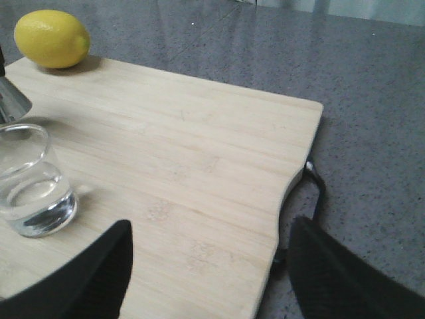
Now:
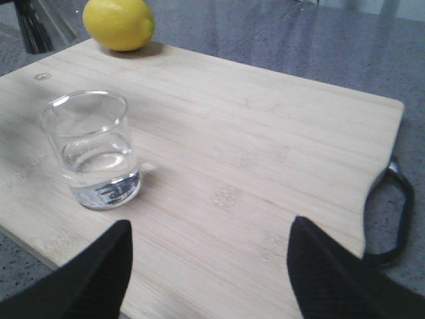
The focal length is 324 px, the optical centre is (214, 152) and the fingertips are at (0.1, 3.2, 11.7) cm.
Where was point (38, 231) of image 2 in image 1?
out of view
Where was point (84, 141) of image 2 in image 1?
[13, 177]
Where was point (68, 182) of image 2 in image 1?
[4, 216]
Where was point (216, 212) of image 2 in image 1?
[149, 227]
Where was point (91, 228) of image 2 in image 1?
[30, 256]
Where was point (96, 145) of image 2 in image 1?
[27, 176]
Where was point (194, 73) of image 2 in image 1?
[131, 87]
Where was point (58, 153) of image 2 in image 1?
out of view
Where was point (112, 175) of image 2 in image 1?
[45, 204]
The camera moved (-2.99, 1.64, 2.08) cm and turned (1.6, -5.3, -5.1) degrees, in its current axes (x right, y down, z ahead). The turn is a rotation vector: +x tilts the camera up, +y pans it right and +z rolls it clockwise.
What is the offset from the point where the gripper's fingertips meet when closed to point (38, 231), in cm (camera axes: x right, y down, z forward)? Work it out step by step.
Same point in image 1: out of view, so can't triangulate
Depth by eye: about 19.2 cm
Right of the camera: about -10.3 cm
Down from the camera: about 4.6 cm
From the fingertips = (right, down, depth) - fingertips = (-10.3, 4.6, 19.2) - (0.1, 3.2, 11.7) = (-10.4, 1.4, 7.5) cm
Would the fingertips close on that exact spot? no
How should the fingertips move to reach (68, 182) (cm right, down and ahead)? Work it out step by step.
Same point in image 1: (4, 216)
Lens distortion: small
Without the rotation = (4, 216) rotated by (-1.6, 5.3, 5.1) degrees = (38, 205)
Disparity in x = 38 - 68 = -30 px
Pixels from centre = 38 - 214 = -176 px
Depth = (focal length * move right - pixels from centre * move ahead) / disparity = (324 * (-2.99) - (-176) * 2.08) / (-30) = (-968.76 - (-366.08)) / (-30) = -602.68 / (-30) = 20.1 cm
Right of the camera = (x - centre x) * depth / focal length = (68 - 214) * 20.1 / 324 = -9.1 cm
Down from the camera = (y - centre y) * depth / focal length = (182 - 152) * 20.1 / 324 = 1.9 cm
From the fingertips = (right, down, depth) - fingertips = (-9.1, 1.9, 20.1) - (0.1, 3.2, 11.7) = (-9.2, -1.3, 8.4) cm
Would the fingertips close on that exact spot? no
